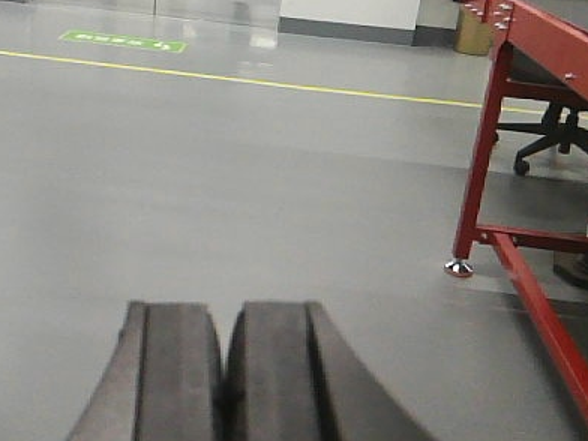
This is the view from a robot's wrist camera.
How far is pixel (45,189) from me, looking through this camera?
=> 236 cm
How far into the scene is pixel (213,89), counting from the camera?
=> 369 cm
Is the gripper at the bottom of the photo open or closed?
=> Nearly closed
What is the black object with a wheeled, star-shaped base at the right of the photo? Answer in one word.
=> Chair
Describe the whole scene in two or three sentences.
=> The view looks across a wide, smooth grey floor in an indoor space, with a yellow line running across it and a green marking further back. A red metal frame stands on the right, with part of a wheeled chair behind it. Two dark gripper fingers reach in from the bottom edge.
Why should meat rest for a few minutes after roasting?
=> Resting helps the meat hold on to its juices when it is cut.
